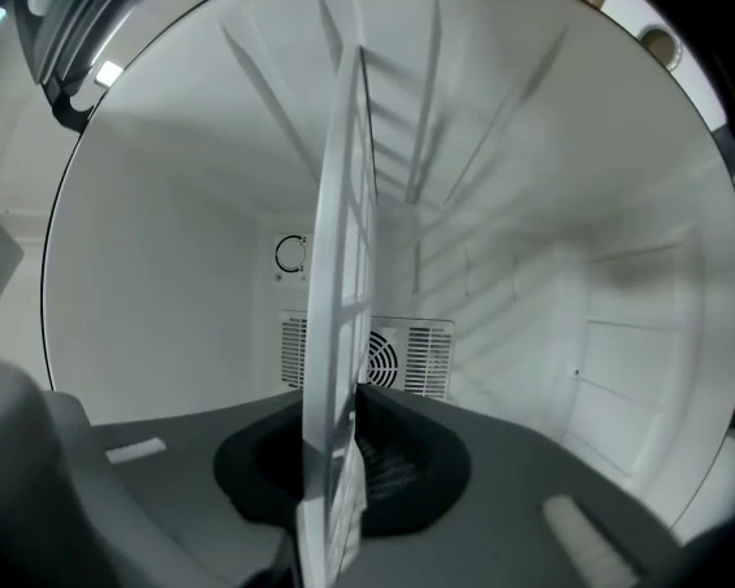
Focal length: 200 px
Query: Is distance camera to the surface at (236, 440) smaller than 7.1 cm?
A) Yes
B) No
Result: A) Yes
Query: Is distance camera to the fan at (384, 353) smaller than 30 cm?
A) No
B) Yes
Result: B) Yes
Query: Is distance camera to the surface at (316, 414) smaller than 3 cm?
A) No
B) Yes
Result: A) No
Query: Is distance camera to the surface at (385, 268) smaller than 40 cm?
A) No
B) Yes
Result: B) Yes
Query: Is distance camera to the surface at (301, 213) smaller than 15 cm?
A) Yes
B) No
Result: B) No
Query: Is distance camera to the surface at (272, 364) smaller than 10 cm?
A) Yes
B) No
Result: B) No
